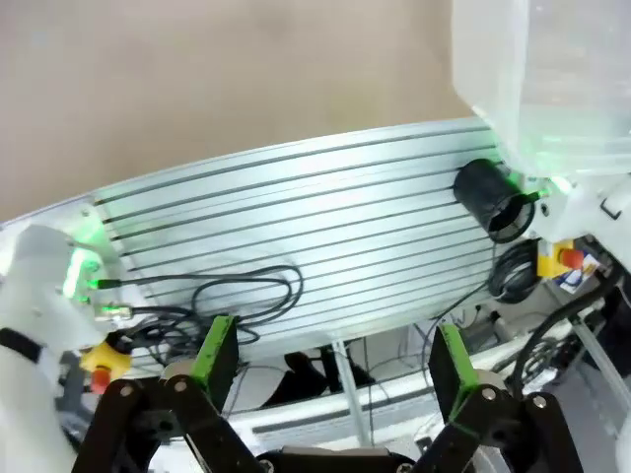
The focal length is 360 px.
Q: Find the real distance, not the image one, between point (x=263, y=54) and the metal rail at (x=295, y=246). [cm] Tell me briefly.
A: roughly 33.1 centimetres
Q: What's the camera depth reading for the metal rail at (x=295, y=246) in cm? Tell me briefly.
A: Its depth is about 51.6 centimetres.
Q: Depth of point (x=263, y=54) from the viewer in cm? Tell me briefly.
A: It's roughly 21.3 centimetres from the lens.
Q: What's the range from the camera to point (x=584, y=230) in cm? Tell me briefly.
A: Roughly 42.8 centimetres.
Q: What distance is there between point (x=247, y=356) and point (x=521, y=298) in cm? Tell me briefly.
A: roughly 57.9 centimetres
